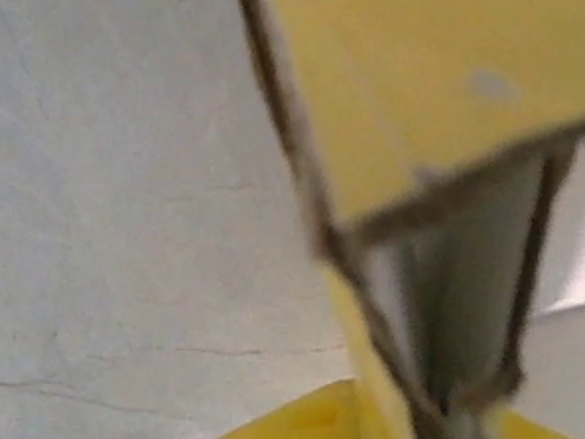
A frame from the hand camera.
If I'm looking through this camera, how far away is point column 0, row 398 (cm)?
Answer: 17.0 centimeters, roughly.
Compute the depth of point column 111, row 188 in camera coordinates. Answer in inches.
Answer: I'd estimate 6.2 inches.
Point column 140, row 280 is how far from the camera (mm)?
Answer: The depth is 161 millimeters.
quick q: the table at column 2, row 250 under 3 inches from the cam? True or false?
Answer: False
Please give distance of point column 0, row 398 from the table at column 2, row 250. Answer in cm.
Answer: Approximately 3.1 centimeters.
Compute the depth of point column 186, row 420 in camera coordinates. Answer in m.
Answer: Depth: 0.169 meters.
